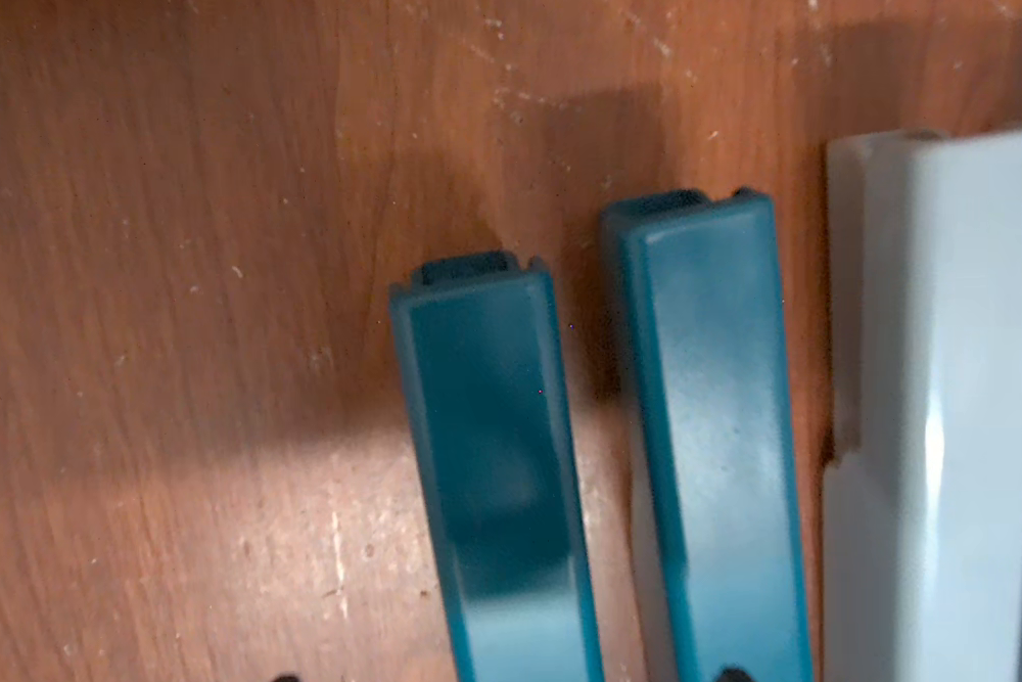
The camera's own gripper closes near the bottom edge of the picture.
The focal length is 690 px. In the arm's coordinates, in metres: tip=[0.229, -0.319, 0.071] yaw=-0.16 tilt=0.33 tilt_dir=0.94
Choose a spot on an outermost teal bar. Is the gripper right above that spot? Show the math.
Outermost teal bar: at (494, 523)
Going straight down, the gripper lands at: (499, 575)
Error right in the image ≈ -0.002 m
Error up in the image ≈ 0.010 m
Image right, in the arm's axes = (cos(yaw), sin(yaw)) = (cos(-0.16), sin(-0.16)) = (0.987, -0.159)
Image up, in the arm's axes = (-sin(yaw), cos(yaw)) = (0.159, 0.987)
Move = error right * image right + error up * image up = -0.002 * (0.987, -0.159) + 0.010 * (0.159, 0.987) = (0.000, 0.010) m
New position = tip + move = (0.229, -0.319) + (0.000, 0.010) = (0.229, -0.309) m
Distance to move = sqrt(0.000^2 + 0.010^2) = 0.010 m
Lined up (within 0.02 m)? 0.010 < 0.02, so yes
